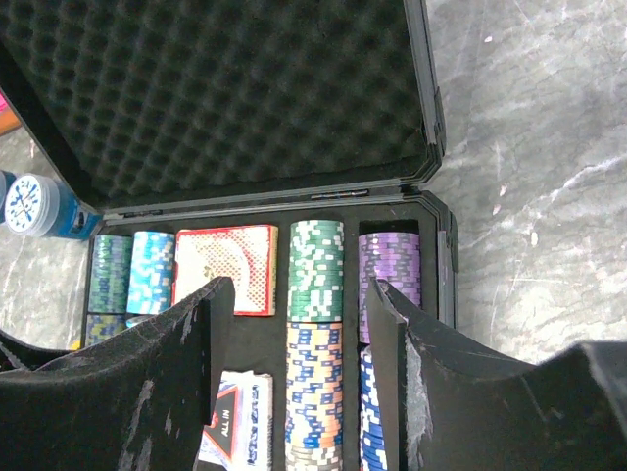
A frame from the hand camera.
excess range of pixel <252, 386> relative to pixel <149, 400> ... 22cm
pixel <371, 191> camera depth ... 29cm
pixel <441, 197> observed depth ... 32cm
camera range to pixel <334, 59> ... 26cm
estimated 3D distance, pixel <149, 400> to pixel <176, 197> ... 31cm
